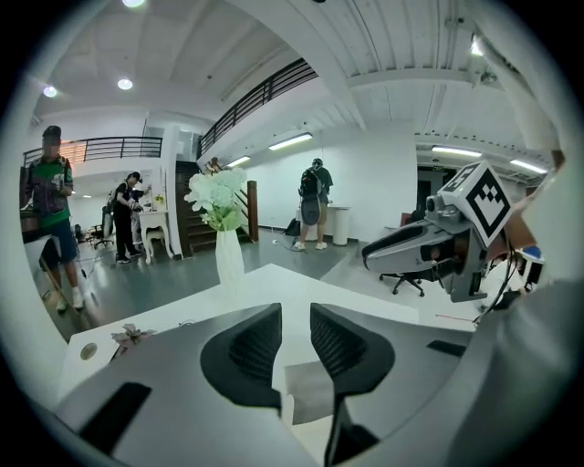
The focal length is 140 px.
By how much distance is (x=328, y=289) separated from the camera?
44.6cm

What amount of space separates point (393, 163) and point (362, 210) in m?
1.096

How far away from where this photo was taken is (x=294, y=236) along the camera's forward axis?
3.352 m

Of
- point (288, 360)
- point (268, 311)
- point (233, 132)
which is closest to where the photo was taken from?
point (268, 311)

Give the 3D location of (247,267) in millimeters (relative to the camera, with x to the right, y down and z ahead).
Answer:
(-583, 420, 1692)

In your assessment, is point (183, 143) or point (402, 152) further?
point (183, 143)

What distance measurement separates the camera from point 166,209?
5.510ft

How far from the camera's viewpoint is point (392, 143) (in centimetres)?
200.2

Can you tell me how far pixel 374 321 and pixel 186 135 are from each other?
6833 millimetres

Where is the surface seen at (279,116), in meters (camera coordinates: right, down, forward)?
(-0.252, -2.215, 2.089)

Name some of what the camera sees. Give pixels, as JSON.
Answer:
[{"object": "case", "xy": [310, 387]}]

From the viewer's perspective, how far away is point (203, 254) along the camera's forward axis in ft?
6.649

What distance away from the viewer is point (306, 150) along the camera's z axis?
10.080 feet

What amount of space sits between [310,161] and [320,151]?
13.10 inches

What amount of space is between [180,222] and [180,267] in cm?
69.2

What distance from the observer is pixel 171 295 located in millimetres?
1020

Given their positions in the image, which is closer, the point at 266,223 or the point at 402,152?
the point at 402,152

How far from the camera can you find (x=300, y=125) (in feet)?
8.343
